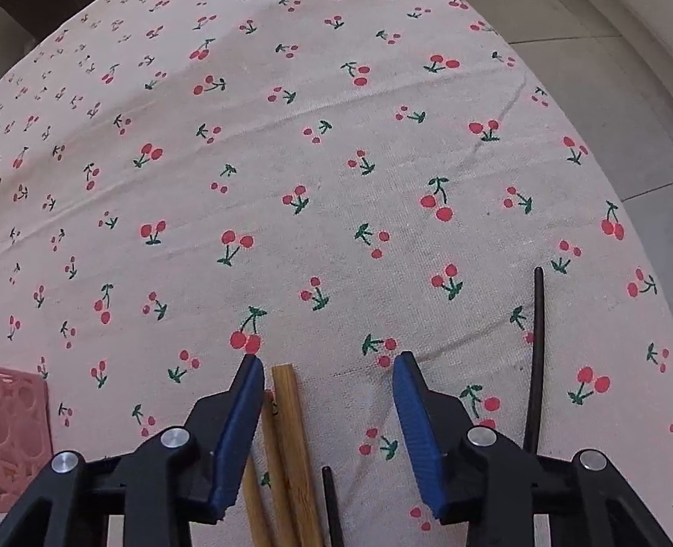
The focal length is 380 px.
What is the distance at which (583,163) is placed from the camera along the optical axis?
133mm

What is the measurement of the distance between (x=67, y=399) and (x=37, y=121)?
0.200 meters

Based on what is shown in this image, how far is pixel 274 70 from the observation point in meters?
0.169

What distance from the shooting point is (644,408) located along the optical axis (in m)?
0.102

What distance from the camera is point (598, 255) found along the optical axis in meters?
0.122

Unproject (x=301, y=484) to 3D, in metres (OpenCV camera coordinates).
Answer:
(-0.012, 0.070, 0.114)

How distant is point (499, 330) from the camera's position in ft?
0.399

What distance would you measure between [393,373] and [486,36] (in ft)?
0.571

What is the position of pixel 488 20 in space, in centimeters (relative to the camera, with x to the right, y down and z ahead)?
(25.1, -41.4, 49.3)

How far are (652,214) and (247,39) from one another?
1.630ft

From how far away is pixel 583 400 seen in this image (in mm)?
109

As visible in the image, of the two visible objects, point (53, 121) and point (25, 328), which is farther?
point (53, 121)

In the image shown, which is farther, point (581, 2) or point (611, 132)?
point (581, 2)

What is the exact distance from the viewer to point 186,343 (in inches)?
5.45

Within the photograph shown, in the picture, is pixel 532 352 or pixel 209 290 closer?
pixel 532 352

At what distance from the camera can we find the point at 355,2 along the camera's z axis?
181 millimetres

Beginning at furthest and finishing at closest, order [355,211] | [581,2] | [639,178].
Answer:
[581,2], [639,178], [355,211]

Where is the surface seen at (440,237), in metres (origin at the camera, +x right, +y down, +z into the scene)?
(0.037, -0.013, 0.134)

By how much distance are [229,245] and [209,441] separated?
86mm

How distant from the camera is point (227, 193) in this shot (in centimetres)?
15.4

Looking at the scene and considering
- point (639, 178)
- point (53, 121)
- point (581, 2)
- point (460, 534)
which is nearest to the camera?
point (460, 534)

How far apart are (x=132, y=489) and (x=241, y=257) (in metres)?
0.099

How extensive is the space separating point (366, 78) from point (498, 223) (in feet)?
0.293
